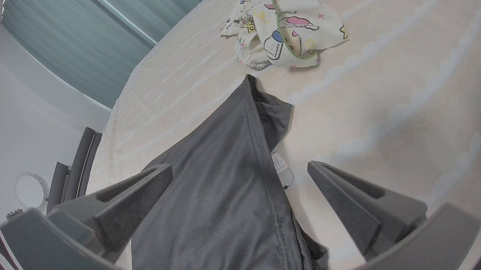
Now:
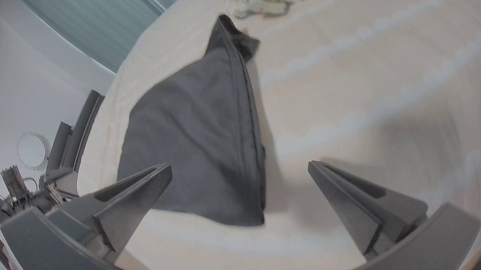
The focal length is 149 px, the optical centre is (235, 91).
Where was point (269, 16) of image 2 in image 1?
[299, 69]
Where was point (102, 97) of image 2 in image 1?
[98, 135]
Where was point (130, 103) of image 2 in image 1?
[130, 160]
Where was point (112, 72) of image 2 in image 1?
[107, 108]
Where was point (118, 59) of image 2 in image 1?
[112, 94]
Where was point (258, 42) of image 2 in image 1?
[290, 108]
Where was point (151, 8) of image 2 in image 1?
[141, 42]
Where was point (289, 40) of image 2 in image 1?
[336, 108]
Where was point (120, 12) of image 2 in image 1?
[111, 47]
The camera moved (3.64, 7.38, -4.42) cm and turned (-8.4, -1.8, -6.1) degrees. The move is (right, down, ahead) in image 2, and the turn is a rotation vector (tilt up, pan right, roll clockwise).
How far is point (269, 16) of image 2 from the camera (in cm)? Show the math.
In image 1: (299, 69)
Lens distortion: too large to triangulate
Depth by eye ≈ 22.5 cm
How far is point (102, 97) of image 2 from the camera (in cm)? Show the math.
In image 1: (98, 135)
Lens distortion: too large to triangulate
Depth by eye ≈ 181.9 cm
